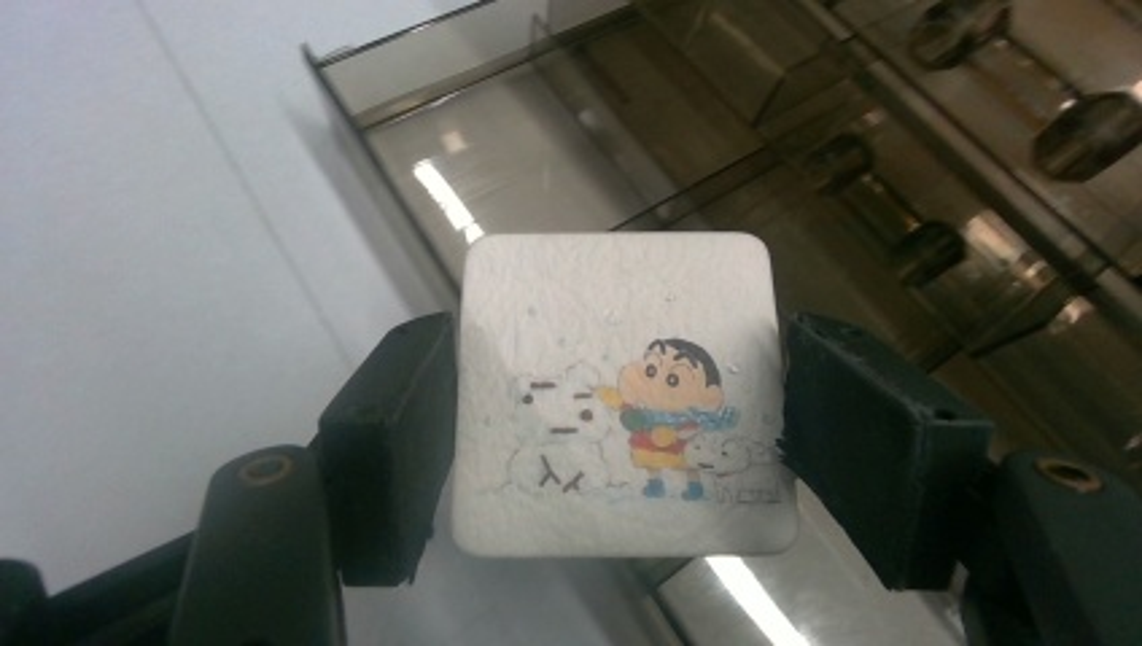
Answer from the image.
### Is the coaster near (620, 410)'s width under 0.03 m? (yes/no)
No

